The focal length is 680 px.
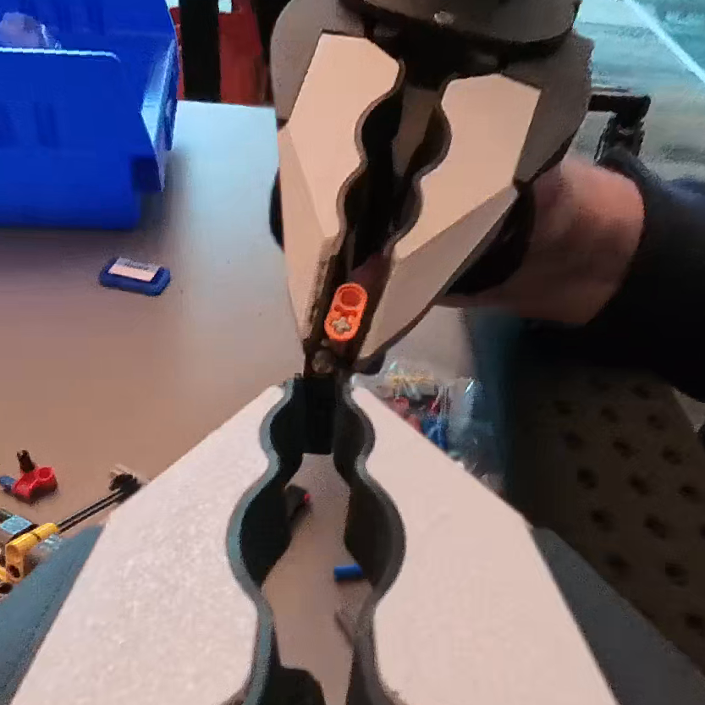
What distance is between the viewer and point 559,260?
1.050 ft

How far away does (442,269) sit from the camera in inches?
6.70

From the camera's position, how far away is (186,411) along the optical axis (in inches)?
12.55

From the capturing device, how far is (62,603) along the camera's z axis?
77mm

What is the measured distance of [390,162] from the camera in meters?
0.233

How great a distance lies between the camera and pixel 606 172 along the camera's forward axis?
1.087ft

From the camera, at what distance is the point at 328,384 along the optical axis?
5.92 inches
